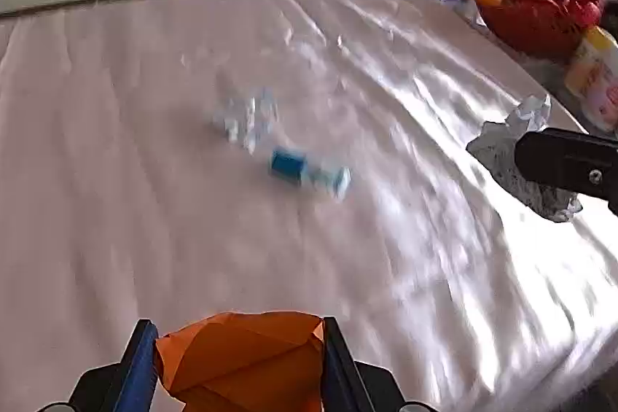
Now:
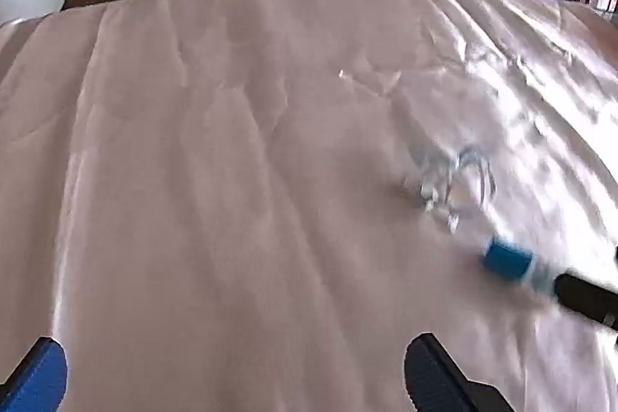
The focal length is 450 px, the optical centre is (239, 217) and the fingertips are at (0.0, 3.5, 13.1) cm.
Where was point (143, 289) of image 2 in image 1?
[29, 198]
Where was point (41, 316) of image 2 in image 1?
out of view
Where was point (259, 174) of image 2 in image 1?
[112, 123]
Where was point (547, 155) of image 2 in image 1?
[347, 102]
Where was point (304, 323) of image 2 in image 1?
[134, 207]
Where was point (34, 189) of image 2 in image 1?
out of view
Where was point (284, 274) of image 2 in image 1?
[122, 180]
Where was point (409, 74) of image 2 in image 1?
[235, 54]
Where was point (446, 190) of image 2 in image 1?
[246, 125]
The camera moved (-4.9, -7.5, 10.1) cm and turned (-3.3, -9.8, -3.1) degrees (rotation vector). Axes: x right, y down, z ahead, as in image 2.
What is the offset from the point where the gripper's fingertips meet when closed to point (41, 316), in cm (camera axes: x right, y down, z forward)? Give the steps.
Match in image 1: out of view, so can't triangulate
Estimated depth ≈ 20.6 cm
Right of the camera ≈ -9.9 cm
Down from the camera ≈ 5.0 cm
From the fingertips = (right, down, depth) - fingertips = (-9.9, 5.0, 20.6) - (0.0, 3.5, 13.1) = (-9.9, 1.5, 7.5) cm
Would the fingertips close on that exact spot? no
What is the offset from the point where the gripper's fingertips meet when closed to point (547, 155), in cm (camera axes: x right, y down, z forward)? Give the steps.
Match in image 1: (347, 102)
Lens distortion: too large to triangulate
Estimated depth ≈ 26.0 cm
Right of the camera ≈ 21.7 cm
Down from the camera ≈ -4.4 cm
From the fingertips = (right, down, depth) - fingertips = (21.7, -4.4, 26.0) - (0.0, 3.5, 13.1) = (21.7, -7.9, 12.9) cm
Would the fingertips close on that exact spot? no
